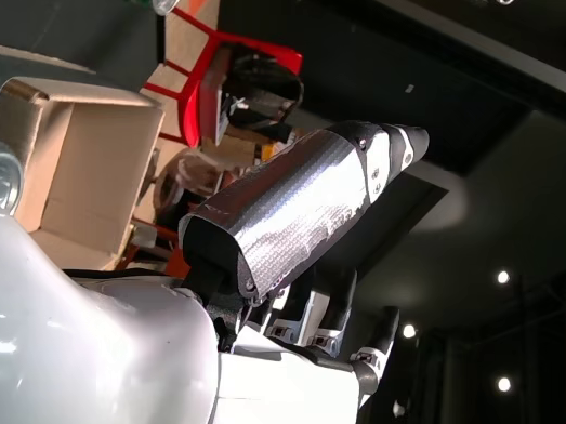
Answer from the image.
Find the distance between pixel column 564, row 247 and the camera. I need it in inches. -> 142.3 in, roughly.
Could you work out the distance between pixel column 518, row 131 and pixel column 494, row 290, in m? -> 2.104 m or so.
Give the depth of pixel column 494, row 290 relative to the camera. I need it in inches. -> Estimated at 174.0 in.
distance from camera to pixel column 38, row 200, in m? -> It's 0.464 m away.
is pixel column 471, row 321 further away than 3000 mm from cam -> yes
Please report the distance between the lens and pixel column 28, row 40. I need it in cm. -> Approximately 36.6 cm.
